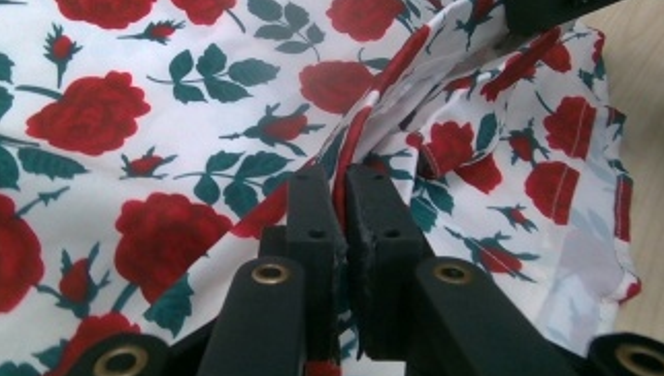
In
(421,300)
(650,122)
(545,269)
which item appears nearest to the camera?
(421,300)

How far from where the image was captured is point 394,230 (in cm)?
8.0

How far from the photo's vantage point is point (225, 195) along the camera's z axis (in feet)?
0.51

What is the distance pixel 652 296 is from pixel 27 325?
227 millimetres

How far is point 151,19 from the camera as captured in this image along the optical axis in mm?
186

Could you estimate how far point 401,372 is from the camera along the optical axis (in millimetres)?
137

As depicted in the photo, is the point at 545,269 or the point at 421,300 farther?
the point at 545,269

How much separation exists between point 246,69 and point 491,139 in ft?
0.37

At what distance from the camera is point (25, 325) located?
11.9cm

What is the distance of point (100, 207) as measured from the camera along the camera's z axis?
0.14 m

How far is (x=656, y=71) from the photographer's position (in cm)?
28.9

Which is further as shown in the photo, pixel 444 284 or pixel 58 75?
pixel 58 75

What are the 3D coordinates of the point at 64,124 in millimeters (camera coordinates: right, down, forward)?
(-96, -23, 152)

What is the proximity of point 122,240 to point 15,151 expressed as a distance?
0.05 meters

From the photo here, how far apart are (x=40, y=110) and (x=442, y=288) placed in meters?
0.15

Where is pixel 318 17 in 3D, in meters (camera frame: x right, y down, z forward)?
(-0.007, -0.086, 0.222)

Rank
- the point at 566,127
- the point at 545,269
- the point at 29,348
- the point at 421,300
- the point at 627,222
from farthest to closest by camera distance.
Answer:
1. the point at 566,127
2. the point at 627,222
3. the point at 545,269
4. the point at 29,348
5. the point at 421,300

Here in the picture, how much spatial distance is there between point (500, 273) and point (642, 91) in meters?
0.17

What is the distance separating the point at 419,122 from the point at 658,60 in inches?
8.38

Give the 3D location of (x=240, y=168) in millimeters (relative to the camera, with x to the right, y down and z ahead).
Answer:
(-34, -7, 163)

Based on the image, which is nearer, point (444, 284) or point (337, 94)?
point (444, 284)

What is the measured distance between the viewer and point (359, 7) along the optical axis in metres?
0.23

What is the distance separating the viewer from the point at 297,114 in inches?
7.33
